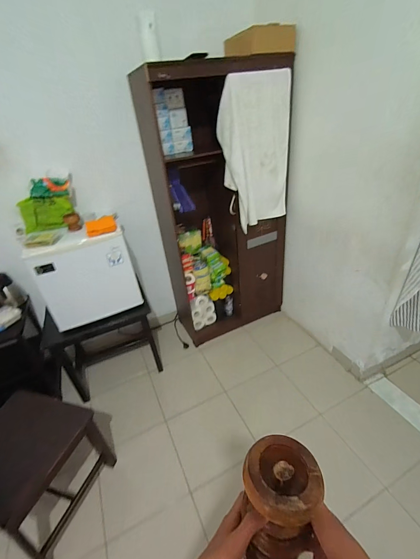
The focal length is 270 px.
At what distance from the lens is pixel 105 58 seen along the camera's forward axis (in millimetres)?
1495

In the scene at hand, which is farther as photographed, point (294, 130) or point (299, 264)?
point (299, 264)

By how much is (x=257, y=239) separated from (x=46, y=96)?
141.6 centimetres

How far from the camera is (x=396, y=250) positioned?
118.7 cm

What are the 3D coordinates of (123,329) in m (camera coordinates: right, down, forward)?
(-0.621, 0.356, 1.960)

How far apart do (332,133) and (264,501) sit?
1562mm

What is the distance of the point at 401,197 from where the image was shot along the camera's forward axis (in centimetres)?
109.9

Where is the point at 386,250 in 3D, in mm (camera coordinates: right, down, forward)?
(785, -129, 1215)

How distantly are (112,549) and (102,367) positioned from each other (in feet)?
3.139

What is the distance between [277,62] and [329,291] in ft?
4.193

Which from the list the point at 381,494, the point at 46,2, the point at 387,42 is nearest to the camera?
the point at 387,42

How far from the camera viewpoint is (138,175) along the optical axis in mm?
1781

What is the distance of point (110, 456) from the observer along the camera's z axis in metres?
1.377

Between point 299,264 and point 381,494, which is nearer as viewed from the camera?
point 381,494

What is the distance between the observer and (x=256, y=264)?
6.216 ft

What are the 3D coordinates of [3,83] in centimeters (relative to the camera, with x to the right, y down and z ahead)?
(-106.6, -101.3, 141.0)

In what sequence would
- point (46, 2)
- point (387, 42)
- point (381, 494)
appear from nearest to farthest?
point (387, 42) < point (381, 494) < point (46, 2)

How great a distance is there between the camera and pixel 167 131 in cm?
150.7

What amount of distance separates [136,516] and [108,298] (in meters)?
1.018

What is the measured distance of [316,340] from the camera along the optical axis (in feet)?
6.217

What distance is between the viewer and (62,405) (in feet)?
4.480

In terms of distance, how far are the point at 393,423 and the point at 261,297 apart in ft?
3.419

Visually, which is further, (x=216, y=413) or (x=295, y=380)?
(x=295, y=380)
